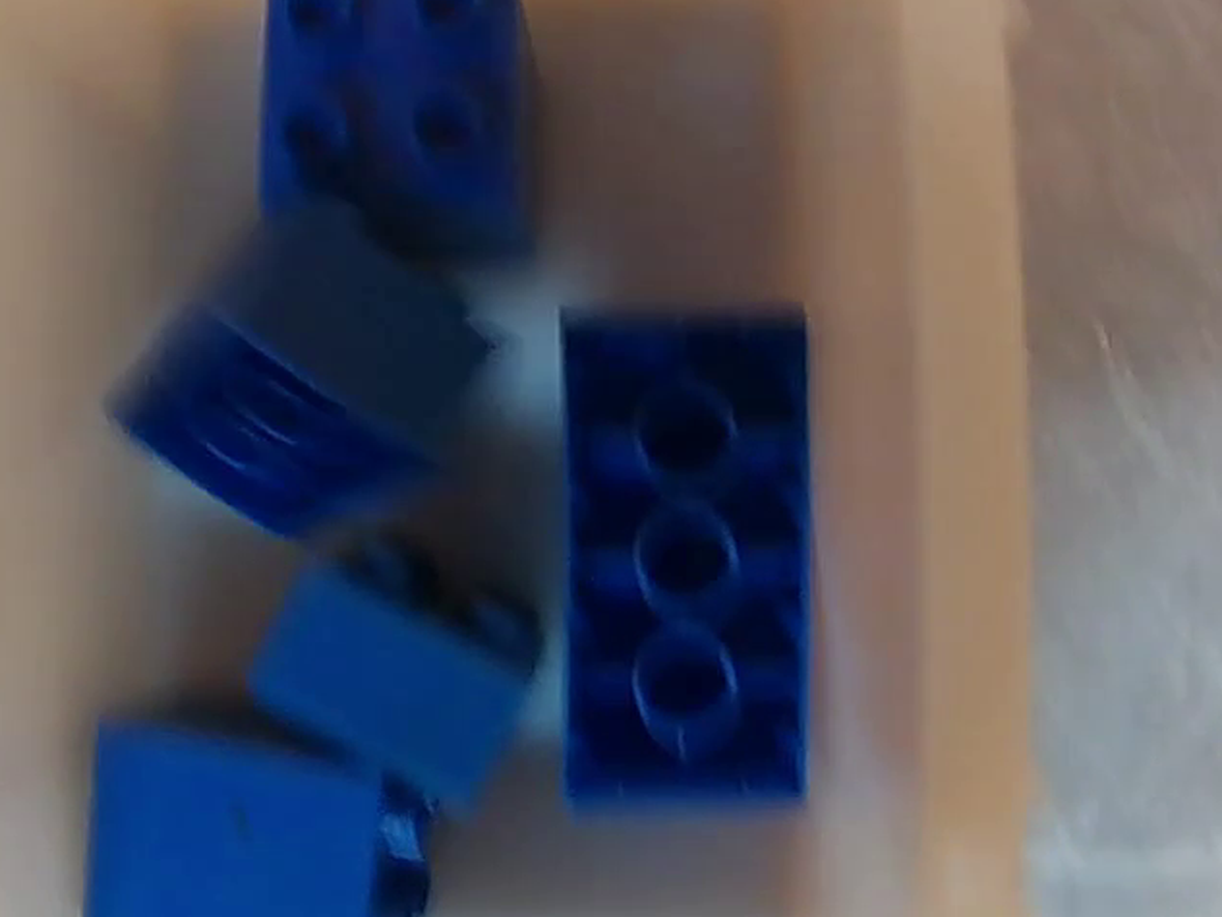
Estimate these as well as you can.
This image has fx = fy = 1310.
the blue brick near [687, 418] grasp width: 31 millimetres
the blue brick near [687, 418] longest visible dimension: 62 millimetres
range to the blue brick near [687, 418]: 163 millimetres
